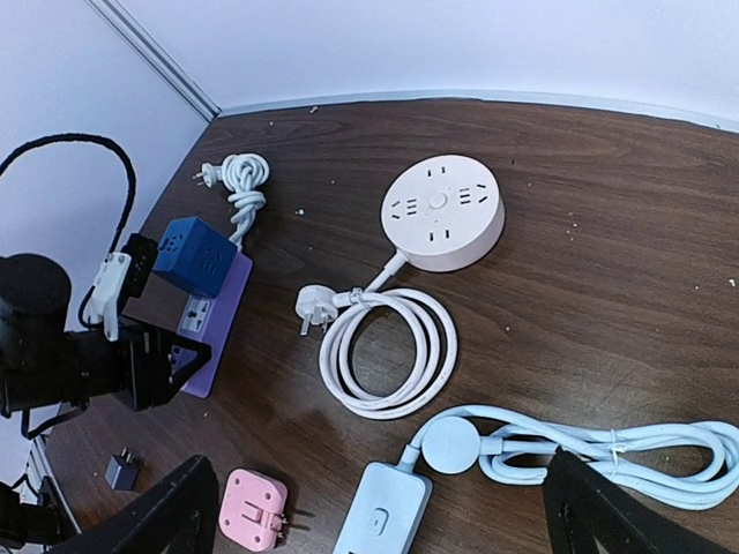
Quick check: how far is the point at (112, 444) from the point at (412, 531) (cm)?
~41.2 cm
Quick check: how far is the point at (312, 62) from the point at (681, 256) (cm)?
~48.9 cm
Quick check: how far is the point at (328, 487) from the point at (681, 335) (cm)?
~28.3 cm
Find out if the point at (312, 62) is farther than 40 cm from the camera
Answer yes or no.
yes
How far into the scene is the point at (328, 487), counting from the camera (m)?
0.271 m, roughly.
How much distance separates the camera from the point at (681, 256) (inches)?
9.1 in.
